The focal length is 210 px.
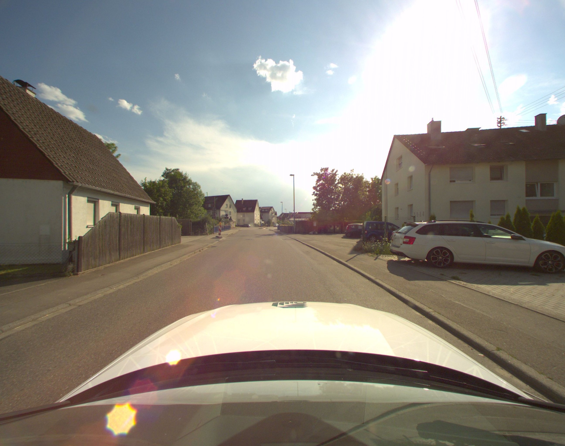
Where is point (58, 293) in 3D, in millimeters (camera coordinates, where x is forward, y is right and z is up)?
(5054, -5449, -1702)

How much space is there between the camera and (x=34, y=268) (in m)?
6.93

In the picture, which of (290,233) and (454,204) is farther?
(290,233)

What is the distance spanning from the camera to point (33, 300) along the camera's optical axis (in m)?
4.67

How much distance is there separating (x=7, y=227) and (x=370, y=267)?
465 inches

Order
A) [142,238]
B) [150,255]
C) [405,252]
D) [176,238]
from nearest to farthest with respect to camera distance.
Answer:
[405,252] → [142,238] → [150,255] → [176,238]

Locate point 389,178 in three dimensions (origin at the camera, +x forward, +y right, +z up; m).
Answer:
(26.04, 12.73, 5.27)

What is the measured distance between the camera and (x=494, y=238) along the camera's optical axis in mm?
6148

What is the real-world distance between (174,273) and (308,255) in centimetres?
581

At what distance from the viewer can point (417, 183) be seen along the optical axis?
1852 centimetres

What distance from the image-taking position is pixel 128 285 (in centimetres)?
588

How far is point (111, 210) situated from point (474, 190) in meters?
23.9

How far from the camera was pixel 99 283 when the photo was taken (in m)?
5.93

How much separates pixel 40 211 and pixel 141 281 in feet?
14.3

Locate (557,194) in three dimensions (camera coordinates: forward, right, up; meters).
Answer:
(15.65, 20.07, 1.98)

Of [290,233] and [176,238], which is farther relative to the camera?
[290,233]

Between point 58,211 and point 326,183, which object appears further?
point 326,183

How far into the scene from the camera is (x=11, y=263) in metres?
6.78

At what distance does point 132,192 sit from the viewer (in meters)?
12.3

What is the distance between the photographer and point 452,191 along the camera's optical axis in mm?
16663

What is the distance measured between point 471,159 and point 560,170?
20.0 ft

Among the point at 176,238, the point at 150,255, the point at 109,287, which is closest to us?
the point at 109,287

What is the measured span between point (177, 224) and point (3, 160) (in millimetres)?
8288
